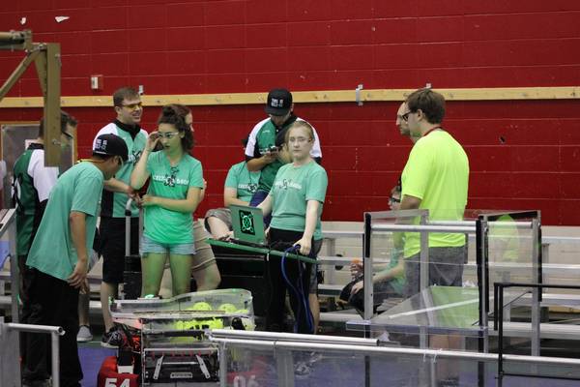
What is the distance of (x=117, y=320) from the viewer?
987 centimetres

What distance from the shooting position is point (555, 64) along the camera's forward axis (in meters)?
13.7

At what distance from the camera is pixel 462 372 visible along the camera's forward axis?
658cm

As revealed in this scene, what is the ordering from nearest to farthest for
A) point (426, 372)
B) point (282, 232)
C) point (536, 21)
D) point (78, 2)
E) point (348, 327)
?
point (426, 372)
point (348, 327)
point (282, 232)
point (536, 21)
point (78, 2)

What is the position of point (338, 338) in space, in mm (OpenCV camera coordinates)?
(214, 633, 6867)

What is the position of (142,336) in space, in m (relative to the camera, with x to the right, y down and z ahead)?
(-0.90, 0.87, 9.57)

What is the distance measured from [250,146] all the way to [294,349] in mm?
6501

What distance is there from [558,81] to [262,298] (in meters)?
3.53

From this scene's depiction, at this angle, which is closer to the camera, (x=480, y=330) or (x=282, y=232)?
(x=480, y=330)

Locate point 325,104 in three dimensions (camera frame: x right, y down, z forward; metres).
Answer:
(0.33, -0.85, 14.87)

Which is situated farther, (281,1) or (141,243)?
(281,1)

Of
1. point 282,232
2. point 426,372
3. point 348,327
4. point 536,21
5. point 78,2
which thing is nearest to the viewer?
point 426,372

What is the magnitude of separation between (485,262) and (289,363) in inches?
48.5

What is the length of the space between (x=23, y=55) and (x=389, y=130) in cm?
450

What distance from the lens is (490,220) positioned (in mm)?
7716

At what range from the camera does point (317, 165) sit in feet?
36.5

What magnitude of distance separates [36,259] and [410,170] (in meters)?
2.47

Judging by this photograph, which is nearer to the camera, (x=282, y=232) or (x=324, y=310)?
(x=282, y=232)

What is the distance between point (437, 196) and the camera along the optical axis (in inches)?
368

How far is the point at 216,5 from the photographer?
15443 mm

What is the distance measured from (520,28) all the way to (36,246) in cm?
556

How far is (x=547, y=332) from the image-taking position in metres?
11.3

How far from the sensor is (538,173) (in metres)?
13.8
